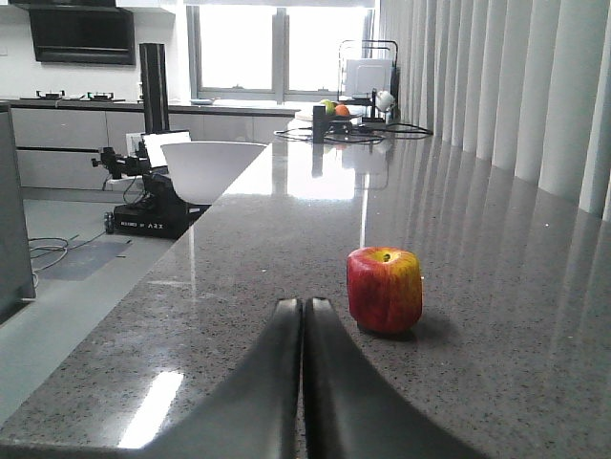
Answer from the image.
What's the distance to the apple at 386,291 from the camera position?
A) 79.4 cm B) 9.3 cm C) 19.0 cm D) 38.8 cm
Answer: D)
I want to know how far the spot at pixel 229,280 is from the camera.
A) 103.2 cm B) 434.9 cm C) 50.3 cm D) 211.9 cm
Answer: C)
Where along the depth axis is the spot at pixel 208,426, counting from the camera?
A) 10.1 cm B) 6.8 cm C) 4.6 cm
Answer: B)
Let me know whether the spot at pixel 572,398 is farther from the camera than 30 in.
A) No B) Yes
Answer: A)
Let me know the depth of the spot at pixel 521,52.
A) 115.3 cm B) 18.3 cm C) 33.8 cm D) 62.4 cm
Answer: A)
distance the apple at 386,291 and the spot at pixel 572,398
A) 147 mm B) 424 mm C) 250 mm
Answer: A)
